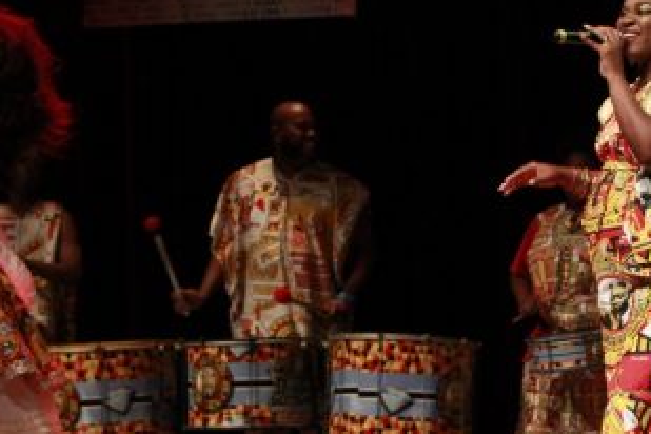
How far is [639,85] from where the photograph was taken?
8647 millimetres

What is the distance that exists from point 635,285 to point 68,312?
22.1 feet

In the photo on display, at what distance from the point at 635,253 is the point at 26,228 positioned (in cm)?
667

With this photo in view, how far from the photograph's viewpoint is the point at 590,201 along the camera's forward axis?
8.65m

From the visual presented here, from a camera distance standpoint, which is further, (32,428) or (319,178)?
(319,178)

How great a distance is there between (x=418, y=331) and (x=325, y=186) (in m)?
1.14

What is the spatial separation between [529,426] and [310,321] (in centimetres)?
112

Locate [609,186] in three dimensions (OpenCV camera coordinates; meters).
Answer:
(0.60, -0.06, 8.52)

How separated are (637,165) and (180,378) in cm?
562

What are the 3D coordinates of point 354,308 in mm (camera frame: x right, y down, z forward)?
(106, 329, 14492)

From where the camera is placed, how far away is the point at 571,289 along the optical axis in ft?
44.1

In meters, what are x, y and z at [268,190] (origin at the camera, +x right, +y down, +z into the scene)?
(-0.20, -0.09, 14.40)

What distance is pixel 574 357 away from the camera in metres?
12.9

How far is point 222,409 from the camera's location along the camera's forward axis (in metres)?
13.4

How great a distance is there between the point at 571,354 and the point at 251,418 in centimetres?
115

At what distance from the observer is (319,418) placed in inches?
534

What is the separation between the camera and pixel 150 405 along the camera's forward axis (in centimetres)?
1372

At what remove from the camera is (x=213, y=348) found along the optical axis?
1341 cm

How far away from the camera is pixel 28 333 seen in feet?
30.1
